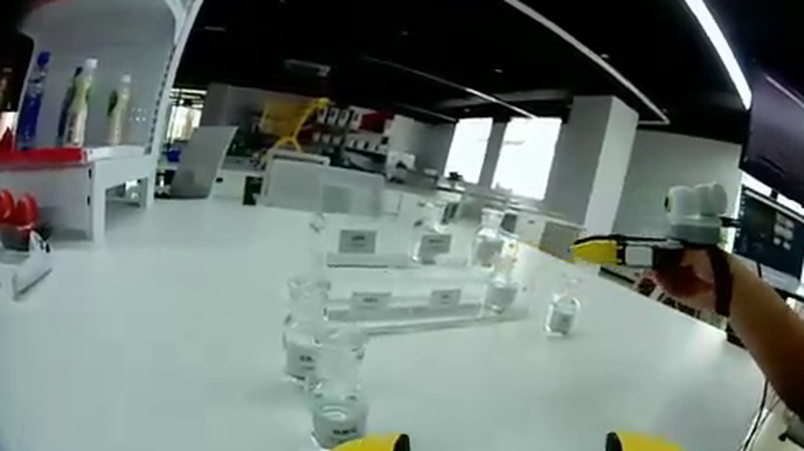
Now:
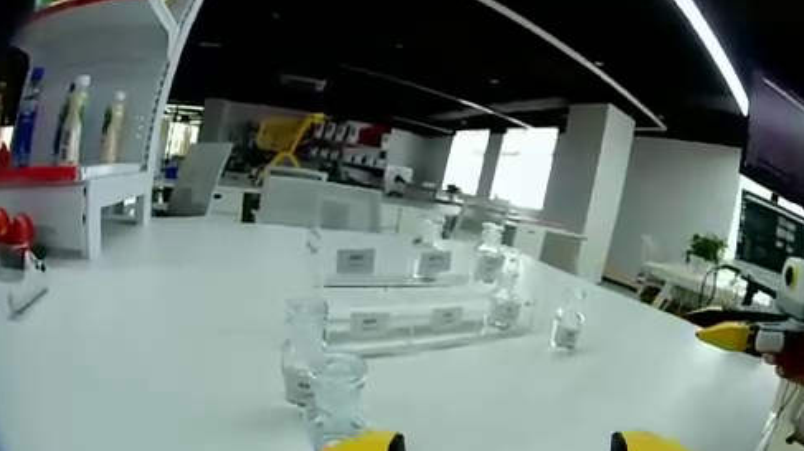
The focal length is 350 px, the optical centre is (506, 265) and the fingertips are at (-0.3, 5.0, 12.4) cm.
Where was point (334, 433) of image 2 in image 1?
[333, 404]
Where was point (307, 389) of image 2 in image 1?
[309, 361]
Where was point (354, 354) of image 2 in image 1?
[355, 328]
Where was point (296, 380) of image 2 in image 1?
[298, 354]
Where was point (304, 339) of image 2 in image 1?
[306, 314]
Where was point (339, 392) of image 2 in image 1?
[340, 359]
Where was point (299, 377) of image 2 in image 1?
[301, 351]
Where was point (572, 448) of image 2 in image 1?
[566, 431]
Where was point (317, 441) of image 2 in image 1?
[317, 412]
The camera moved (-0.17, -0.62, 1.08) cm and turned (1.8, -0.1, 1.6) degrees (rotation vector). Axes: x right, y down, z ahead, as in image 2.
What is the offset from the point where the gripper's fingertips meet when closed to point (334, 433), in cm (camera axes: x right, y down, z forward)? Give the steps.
Match in image 1: (333, 404)
Lens distortion: too large to triangulate
Estimated depth: about 17.6 cm
Right of the camera: about -10.5 cm
Down from the camera: about 10.2 cm
From the fingertips = (right, down, depth) - fingertips = (-10.5, 10.2, 17.6) - (-0.3, 5.0, 12.4) = (-10.2, 5.2, 5.2) cm
If I closed now, would that point be between the fingertips? no
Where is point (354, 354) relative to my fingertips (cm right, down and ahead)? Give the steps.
Match in image 1: (355, 328)
Lens distortion: too large to triangulate
Estimated depth: about 19.7 cm
Right of the camera: about -9.4 cm
Down from the camera: about 5.6 cm
From the fingertips = (right, down, depth) - fingertips = (-9.4, 5.6, 19.7) - (-0.3, 5.0, 12.4) = (-9.1, 0.6, 7.3) cm
If I closed now, would that point be between the fingertips? no
